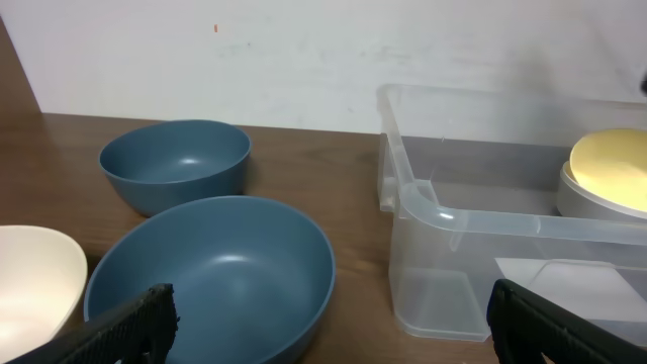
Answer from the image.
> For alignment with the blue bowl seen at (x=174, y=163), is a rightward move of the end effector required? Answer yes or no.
No
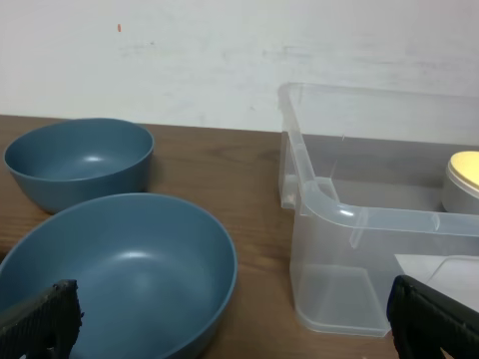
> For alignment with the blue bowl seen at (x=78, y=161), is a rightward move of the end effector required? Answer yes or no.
No
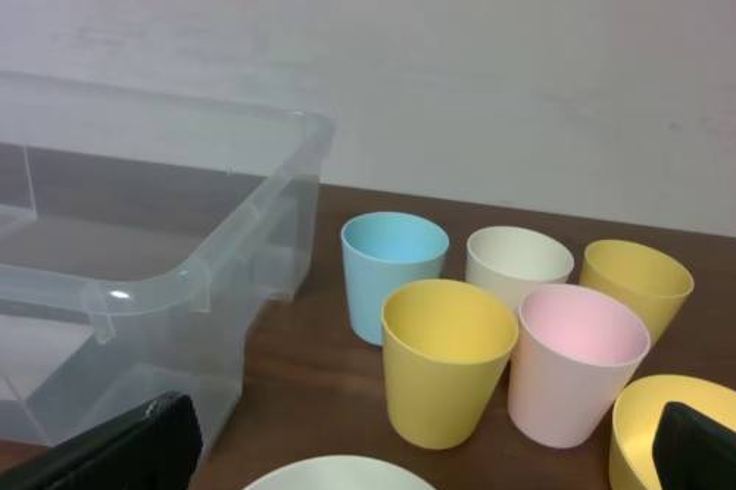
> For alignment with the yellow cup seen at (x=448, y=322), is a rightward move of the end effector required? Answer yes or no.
Yes
